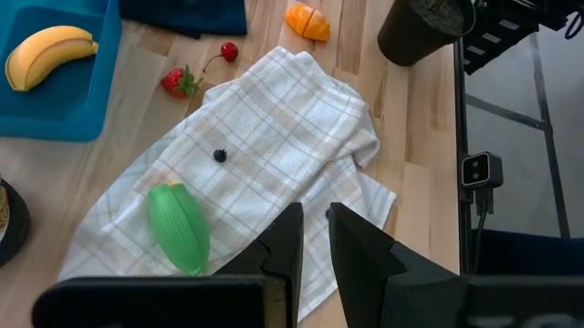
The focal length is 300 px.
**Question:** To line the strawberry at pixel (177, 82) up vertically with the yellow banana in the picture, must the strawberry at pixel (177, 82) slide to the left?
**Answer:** yes

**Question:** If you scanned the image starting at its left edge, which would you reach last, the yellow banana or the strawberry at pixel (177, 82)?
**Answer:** the strawberry

